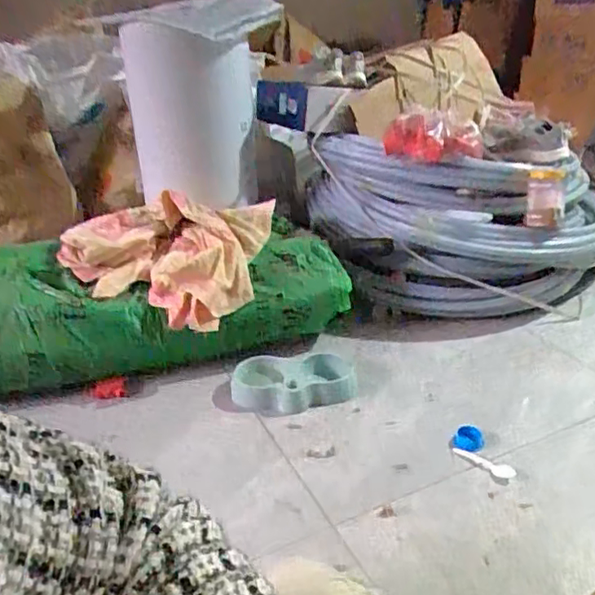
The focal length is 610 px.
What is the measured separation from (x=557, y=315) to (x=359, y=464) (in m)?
0.895

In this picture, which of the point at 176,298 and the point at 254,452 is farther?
the point at 176,298

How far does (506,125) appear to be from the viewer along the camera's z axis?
200.1 centimetres

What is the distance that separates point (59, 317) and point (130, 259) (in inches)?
8.15

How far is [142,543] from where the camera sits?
1.012 ft

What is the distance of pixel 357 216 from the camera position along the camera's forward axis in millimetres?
1780

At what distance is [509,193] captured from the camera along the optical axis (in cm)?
176.6

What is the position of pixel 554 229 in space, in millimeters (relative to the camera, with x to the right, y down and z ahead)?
(722, -191, 1719)

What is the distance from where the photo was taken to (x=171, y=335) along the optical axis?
1438 millimetres

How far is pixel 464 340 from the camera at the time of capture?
1.703 meters

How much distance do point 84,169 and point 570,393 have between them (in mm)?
1646

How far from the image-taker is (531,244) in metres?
1.706

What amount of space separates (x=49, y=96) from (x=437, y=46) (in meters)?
1.232

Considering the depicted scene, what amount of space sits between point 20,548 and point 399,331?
1635mm

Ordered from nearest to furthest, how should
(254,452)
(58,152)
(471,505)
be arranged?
(471,505) → (254,452) → (58,152)

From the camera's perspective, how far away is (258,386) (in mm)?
1397

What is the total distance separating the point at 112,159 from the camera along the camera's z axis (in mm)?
2007

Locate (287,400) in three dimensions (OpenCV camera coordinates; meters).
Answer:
(-0.023, 0.236, 1.399)

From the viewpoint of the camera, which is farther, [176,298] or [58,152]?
[58,152]

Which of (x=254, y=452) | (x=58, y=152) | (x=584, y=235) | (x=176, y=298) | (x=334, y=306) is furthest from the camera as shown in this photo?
(x=58, y=152)

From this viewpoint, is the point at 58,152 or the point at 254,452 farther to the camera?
the point at 58,152

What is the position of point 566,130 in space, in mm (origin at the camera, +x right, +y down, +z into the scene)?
(927, -575, 2111)

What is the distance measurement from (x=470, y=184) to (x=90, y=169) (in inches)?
48.83
